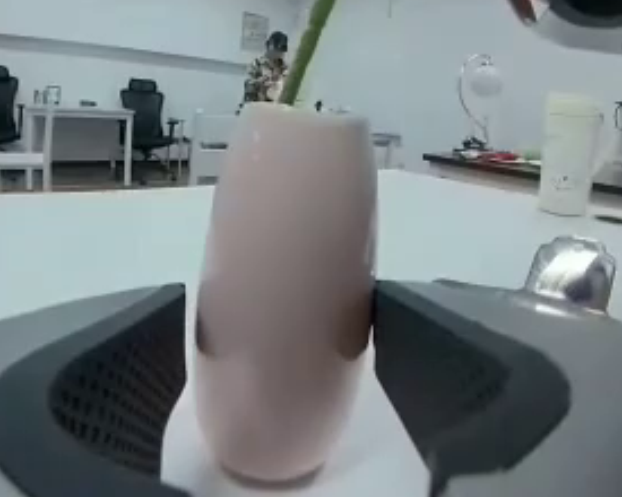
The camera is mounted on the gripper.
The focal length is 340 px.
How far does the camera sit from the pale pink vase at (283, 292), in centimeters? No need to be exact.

roughly 9 centimeters

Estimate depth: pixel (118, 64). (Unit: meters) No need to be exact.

roughly 3.18 meters

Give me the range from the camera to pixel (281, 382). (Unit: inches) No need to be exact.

roughly 4 inches

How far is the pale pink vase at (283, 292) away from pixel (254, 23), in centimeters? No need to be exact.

roughly 501 centimeters

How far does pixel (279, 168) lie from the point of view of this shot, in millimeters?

roughly 79 millimeters

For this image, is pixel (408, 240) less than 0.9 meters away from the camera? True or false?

true

